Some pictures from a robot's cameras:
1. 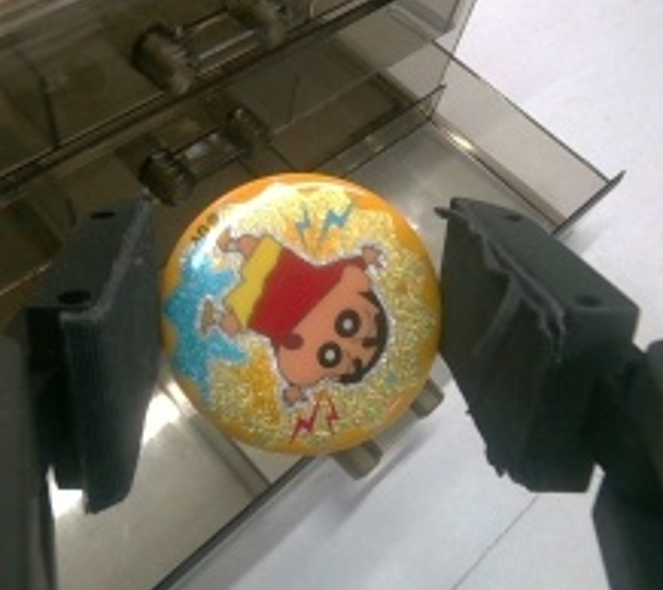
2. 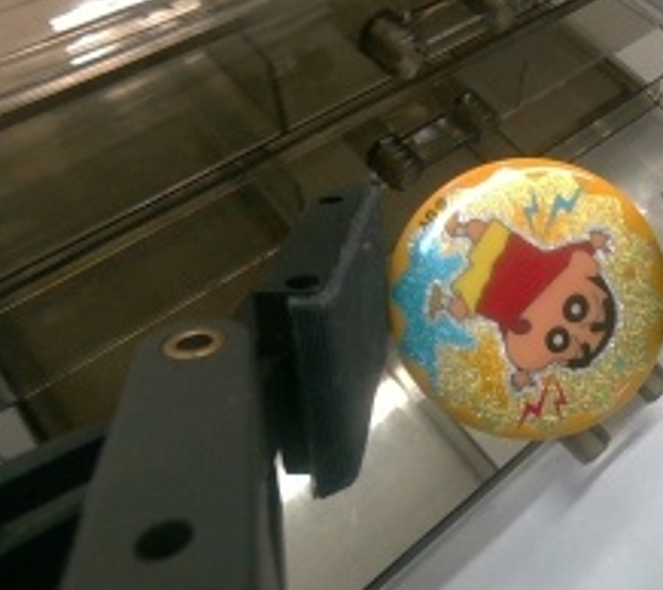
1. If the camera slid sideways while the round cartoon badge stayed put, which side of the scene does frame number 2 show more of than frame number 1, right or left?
left
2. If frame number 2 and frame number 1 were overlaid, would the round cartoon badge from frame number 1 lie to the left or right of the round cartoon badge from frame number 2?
left
